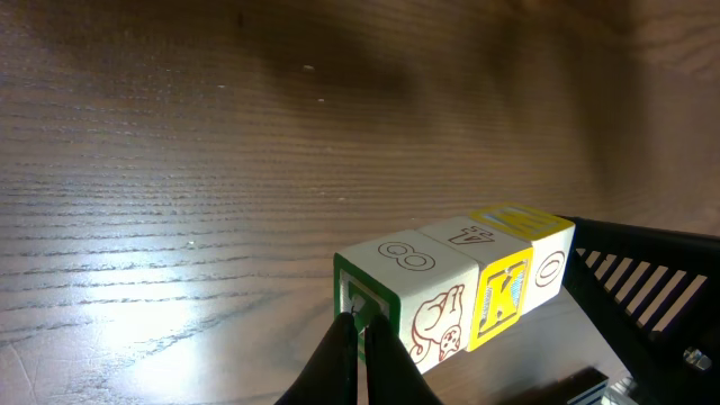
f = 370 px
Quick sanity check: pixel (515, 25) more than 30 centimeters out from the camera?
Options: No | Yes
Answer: No
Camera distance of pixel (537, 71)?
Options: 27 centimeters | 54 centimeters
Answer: 27 centimeters
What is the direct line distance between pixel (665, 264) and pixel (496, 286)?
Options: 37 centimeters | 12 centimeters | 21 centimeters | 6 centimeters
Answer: 6 centimeters
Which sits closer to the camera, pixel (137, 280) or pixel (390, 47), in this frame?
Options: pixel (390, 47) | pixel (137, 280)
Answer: pixel (137, 280)
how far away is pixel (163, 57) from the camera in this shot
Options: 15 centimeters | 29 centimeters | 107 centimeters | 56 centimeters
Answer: 15 centimeters
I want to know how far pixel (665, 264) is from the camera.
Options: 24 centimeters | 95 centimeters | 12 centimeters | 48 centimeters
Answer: 12 centimeters
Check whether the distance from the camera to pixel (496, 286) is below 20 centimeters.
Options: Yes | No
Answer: Yes
